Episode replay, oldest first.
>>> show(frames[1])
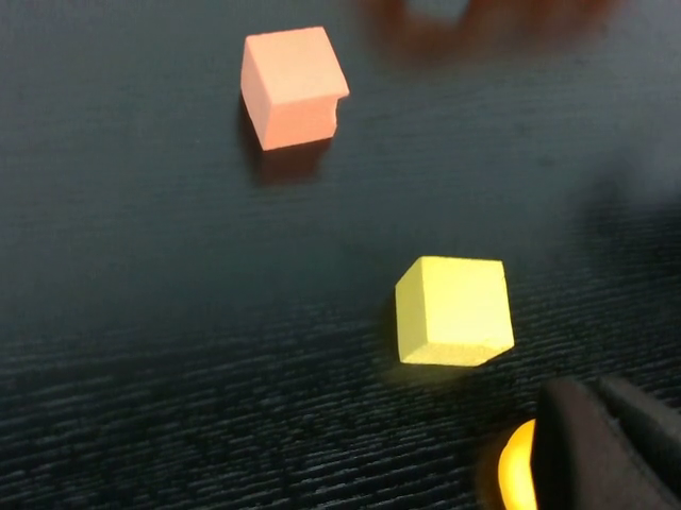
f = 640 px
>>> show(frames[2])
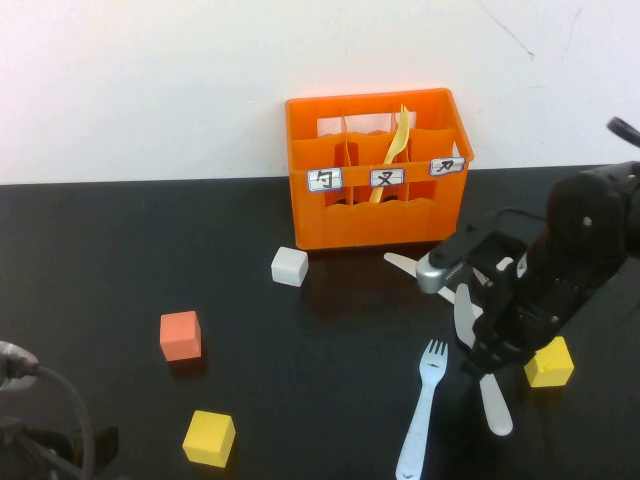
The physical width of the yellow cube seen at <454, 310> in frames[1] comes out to 50 millimetres.
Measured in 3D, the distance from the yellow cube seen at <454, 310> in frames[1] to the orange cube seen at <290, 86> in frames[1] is 122 millimetres.
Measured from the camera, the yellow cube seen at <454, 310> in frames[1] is 257 millimetres away.
